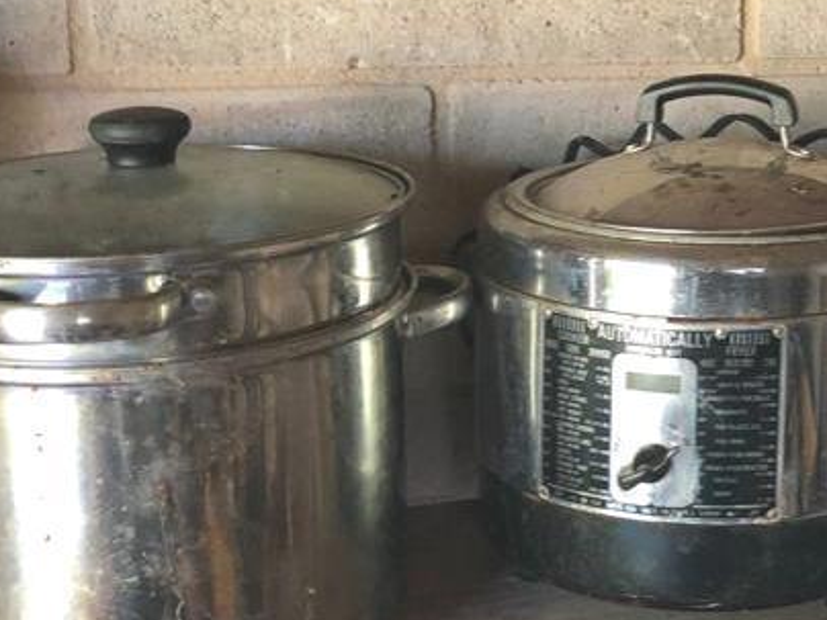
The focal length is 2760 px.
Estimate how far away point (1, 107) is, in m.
1.675
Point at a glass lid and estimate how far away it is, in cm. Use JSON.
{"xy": [136, 199], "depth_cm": 148.4}
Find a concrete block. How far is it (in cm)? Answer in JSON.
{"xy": [611, 117], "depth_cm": 183.6}
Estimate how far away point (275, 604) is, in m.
1.508
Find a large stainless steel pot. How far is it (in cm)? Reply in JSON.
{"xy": [707, 363], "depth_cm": 157.9}
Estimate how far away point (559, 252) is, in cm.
159.8
